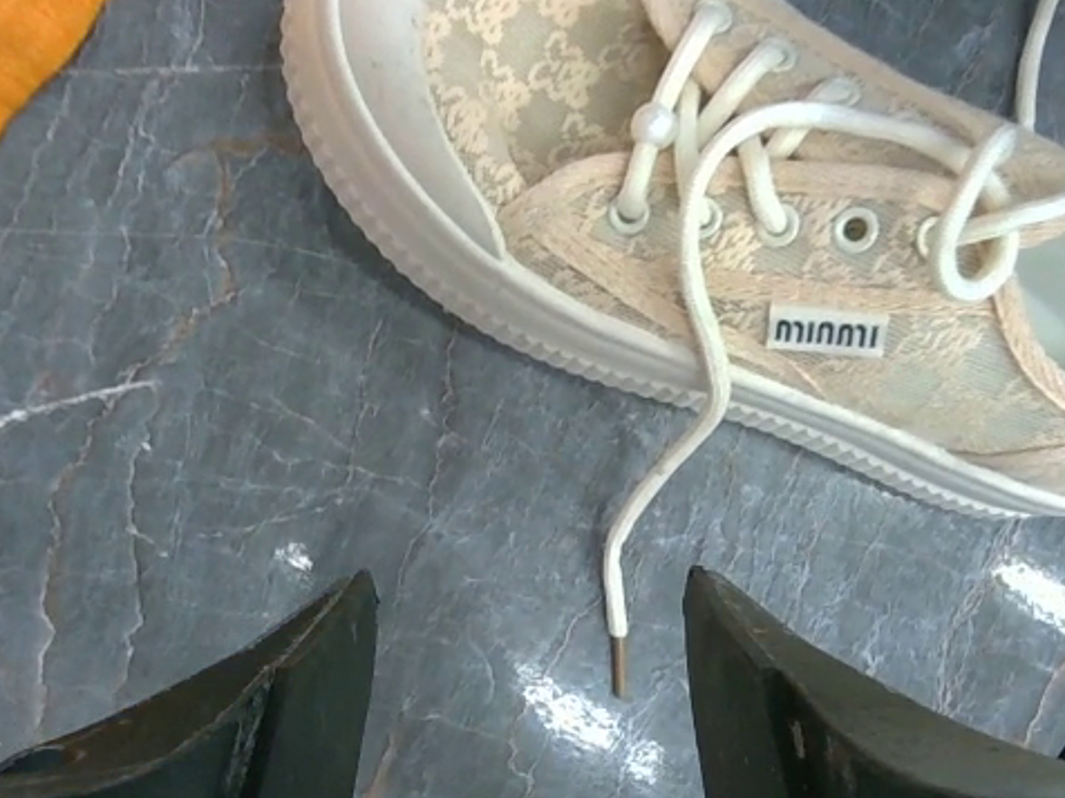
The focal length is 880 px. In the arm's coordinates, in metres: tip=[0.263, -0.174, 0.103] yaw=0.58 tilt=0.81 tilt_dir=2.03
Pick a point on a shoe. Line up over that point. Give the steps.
Shoe: at (638, 168)
Going straight down, the gripper lands at: (490, 525)
Offset right in the image: about 0.027 m
Offset up in the image: about 0.081 m
Image right, in the arm's axes = (cos(yaw), sin(yaw)) = (cos(0.58), sin(0.58)) = (0.836, 0.548)
Image up, in the arm's axes = (-sin(yaw), cos(yaw)) = (-0.548, 0.836)
Move = offset right * image right + offset up * image up = 0.027 * (0.836, 0.548) + 0.081 * (-0.548, 0.836) = (-0.022, 0.083) m
Target = tip + move = (0.263, -0.174) + (-0.022, 0.083) = (0.241, -0.091) m
Length of the move = sqrt((-0.022)^2 + 0.083^2) = 0.086 m
Lined up before moving (within 0.02 m)? 0.086 >= 0.02, so no
